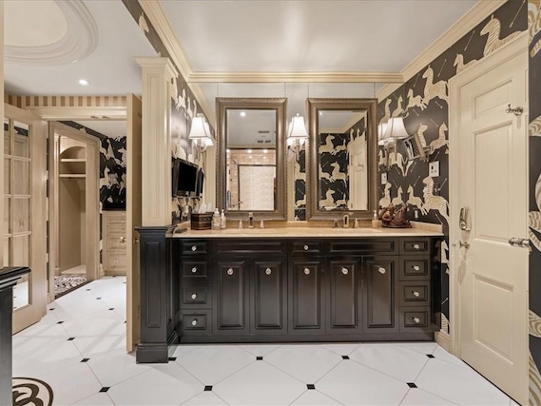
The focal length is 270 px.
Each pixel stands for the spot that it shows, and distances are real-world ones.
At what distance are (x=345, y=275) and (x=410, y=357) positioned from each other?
83cm

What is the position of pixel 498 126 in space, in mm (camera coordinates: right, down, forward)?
(1610, -538, 1947)

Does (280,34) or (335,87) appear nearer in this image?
(280,34)

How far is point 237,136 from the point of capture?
303 cm

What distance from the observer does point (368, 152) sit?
3139 mm

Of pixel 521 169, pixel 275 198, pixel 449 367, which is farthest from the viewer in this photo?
pixel 275 198

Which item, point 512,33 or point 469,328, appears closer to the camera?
point 512,33

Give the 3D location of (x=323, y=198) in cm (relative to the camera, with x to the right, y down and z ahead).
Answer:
(61, -5, 309)

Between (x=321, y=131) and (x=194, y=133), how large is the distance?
4.70ft

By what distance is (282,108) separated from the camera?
307 cm

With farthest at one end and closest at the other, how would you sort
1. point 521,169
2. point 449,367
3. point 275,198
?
point 275,198 → point 449,367 → point 521,169

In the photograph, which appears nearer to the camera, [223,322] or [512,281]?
[512,281]

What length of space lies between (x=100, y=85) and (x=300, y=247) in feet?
8.37

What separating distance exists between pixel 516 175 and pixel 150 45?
8.99ft

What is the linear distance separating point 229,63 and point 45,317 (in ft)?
11.5

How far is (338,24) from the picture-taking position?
2232 millimetres

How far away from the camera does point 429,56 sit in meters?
2.64

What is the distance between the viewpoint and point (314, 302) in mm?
2471

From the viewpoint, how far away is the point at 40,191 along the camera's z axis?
116 inches

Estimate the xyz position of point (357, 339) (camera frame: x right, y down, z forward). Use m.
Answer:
(0.80, 1.27, 2.50)

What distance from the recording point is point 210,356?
7.41ft

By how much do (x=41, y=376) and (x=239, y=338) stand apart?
1.52 m

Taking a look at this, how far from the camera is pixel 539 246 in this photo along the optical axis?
2.33ft
